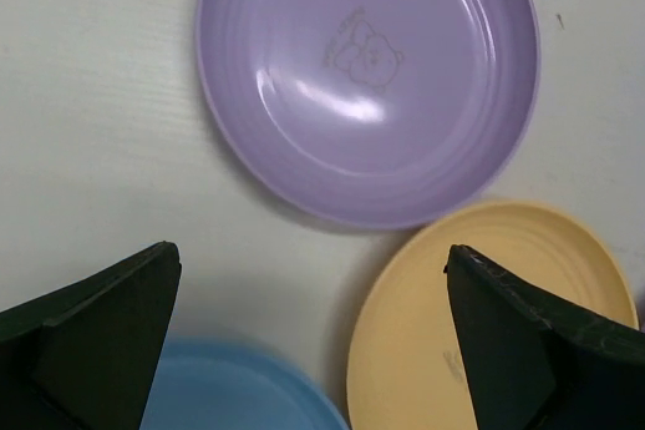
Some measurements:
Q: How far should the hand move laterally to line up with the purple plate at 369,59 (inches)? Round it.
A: Right by 1 in.
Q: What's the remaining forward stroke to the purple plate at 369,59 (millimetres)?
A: Roughly 166 mm.
